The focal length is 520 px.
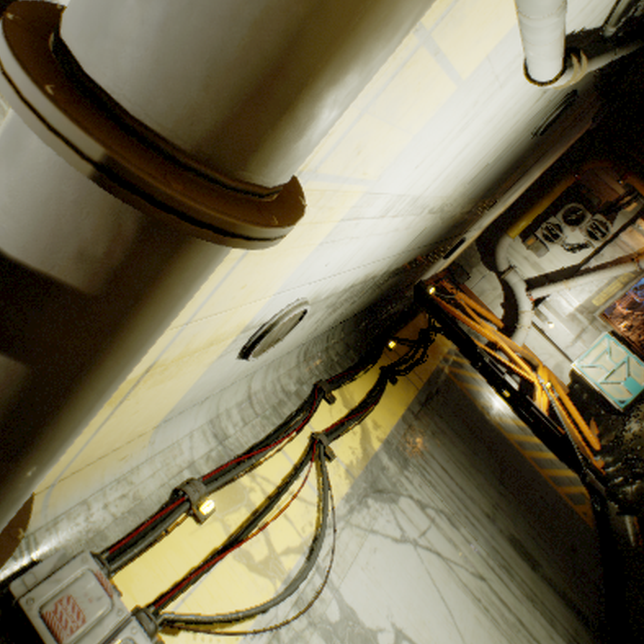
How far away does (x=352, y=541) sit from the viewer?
6215mm

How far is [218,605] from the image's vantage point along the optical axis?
4681mm

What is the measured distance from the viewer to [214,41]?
2.39ft

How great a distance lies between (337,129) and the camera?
96.0 inches

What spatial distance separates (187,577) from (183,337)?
2.22 m

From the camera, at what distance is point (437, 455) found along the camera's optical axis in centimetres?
885

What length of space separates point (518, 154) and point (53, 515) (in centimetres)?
788

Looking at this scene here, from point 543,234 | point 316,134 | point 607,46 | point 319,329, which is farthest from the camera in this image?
point 543,234

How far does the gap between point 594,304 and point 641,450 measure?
16.9ft

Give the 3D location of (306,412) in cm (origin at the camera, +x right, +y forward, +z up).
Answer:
(-19, 713, -115)

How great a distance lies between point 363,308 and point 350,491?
3684 millimetres

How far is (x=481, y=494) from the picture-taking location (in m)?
8.94

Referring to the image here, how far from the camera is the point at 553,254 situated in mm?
17502

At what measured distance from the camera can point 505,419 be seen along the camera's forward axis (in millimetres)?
12085

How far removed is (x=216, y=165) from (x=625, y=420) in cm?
1819

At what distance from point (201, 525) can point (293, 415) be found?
6.63 ft

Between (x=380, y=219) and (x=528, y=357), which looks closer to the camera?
(x=380, y=219)

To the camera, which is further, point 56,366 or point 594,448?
point 594,448

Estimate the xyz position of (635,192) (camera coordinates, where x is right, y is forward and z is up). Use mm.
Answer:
(10078, 16099, 4211)

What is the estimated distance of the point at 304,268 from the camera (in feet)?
13.7

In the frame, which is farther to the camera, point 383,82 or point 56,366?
point 383,82

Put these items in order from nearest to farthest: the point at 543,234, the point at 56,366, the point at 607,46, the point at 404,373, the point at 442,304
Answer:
the point at 56,366 → the point at 607,46 → the point at 404,373 → the point at 442,304 → the point at 543,234

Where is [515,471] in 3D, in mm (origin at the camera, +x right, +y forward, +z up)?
(3765, 10481, -2816)
